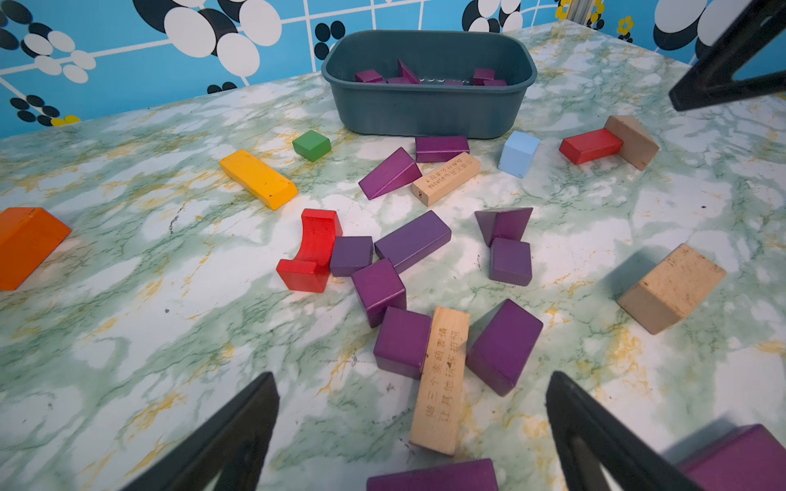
> With respect to the picture, does the red arch block at [304, 273] head down or up to reach the purple brick at [498, 355]?
Options: up | down
down
> Tell me: does a rightward step of the gripper take it toward the purple brick at [498, 355]?
Options: Yes | No
Yes
> To end up at the purple brick at [498, 355], should the red arch block at [304, 273] be nudged left or right?
Options: right | left
right
> Is 4 cm forward too far, in the sense that the gripper's fingertips would go past the red arch block at [304, 273]?
Options: No | Yes
No
> Determine whether a 9.3 cm forward translation of the gripper moves the fingertips beyond the point level with the purple brick at [498, 355].
Options: No | Yes
Yes
